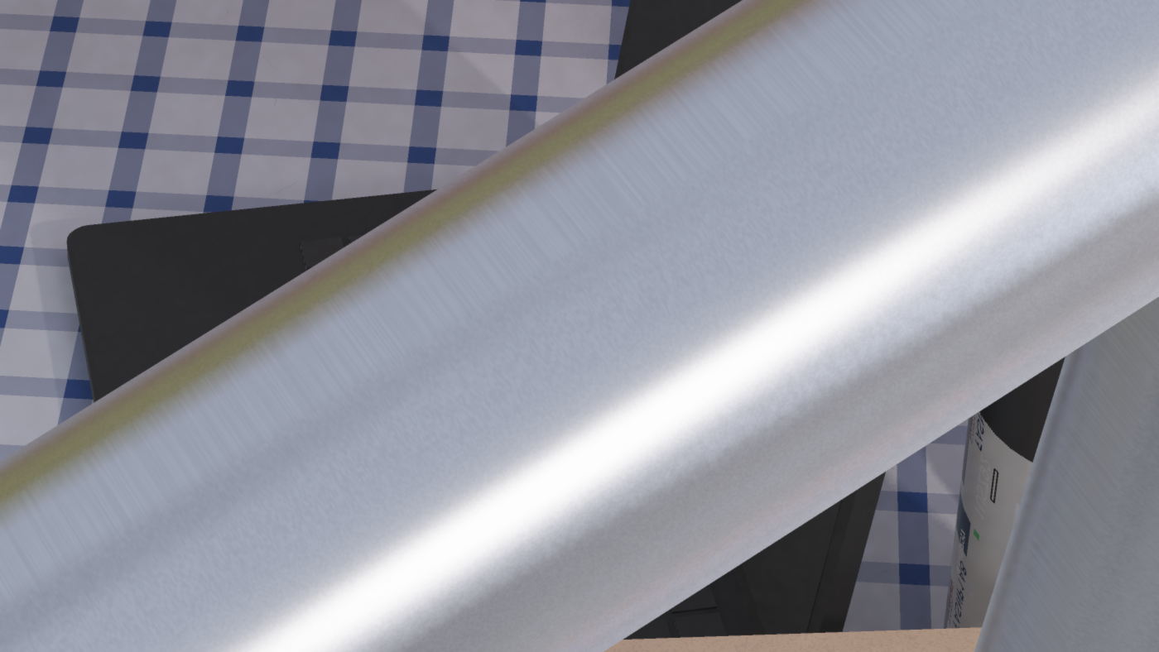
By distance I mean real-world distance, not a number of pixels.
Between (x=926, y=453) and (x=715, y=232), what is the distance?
3.070ft

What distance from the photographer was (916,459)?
1.502m

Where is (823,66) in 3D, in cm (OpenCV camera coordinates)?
(3.5, -3.7, 58.6)

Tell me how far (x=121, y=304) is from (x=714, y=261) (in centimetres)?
98.1

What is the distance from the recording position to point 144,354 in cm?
151.6

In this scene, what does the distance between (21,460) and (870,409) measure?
0.122 m

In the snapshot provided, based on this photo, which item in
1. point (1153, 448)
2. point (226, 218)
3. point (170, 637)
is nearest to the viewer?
point (170, 637)

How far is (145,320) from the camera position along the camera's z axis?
1.532 m

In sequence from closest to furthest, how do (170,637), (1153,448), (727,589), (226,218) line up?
(170,637), (1153,448), (727,589), (226,218)

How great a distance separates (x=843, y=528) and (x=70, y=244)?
384mm

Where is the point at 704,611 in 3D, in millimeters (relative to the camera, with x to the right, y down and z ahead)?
(43, 99, 1419)

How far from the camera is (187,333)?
152.6 centimetres

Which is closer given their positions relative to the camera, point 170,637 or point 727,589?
point 170,637

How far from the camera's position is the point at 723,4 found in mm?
1444

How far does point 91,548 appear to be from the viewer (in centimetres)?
56.9

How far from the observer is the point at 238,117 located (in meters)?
1.651

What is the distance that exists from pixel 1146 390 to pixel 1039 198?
93 mm

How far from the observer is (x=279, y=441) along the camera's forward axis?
57.2 cm

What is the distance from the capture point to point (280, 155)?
1.632m

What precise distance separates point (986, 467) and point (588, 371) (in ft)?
2.389

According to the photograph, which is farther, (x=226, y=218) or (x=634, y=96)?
(x=226, y=218)

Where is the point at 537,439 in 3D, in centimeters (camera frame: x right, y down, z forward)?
(-0.6, 1.6, 57.2)
